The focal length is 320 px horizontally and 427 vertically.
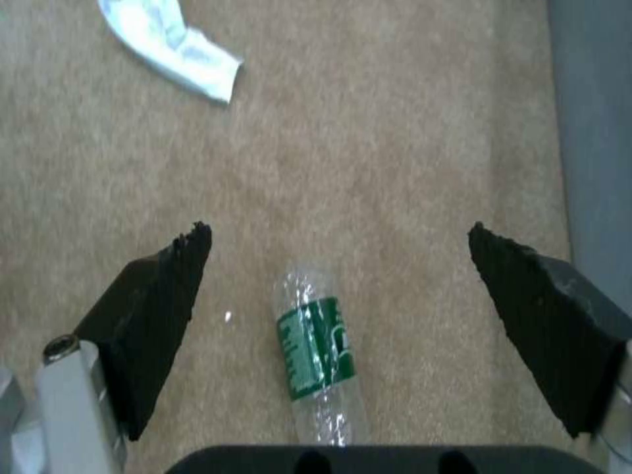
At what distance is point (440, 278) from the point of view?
0.39 meters

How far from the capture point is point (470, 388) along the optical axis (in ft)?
1.15

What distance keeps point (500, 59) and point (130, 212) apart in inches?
24.99

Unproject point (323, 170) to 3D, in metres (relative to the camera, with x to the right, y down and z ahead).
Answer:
(0.008, -0.063, 0.394)

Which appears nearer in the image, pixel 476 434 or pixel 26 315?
pixel 26 315

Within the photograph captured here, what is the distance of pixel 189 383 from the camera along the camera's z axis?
282mm

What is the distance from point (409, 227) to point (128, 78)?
363mm

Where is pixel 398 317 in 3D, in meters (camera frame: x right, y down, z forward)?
(0.092, 0.067, 0.359)

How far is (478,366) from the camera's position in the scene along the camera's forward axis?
362 millimetres

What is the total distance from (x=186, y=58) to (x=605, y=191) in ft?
1.82

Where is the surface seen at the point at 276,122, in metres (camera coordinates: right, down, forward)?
(-0.050, -0.109, 0.404)

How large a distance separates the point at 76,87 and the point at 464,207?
48.3 centimetres

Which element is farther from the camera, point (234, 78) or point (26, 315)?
point (234, 78)

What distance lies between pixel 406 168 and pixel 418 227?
67 mm

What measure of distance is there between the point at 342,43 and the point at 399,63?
9.5 cm

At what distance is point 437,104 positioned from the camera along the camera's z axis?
49.5 centimetres

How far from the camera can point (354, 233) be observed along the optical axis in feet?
1.24

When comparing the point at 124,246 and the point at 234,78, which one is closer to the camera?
the point at 124,246

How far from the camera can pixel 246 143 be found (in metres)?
0.38

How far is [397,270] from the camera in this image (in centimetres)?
37.8

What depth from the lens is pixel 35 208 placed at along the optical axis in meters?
0.30
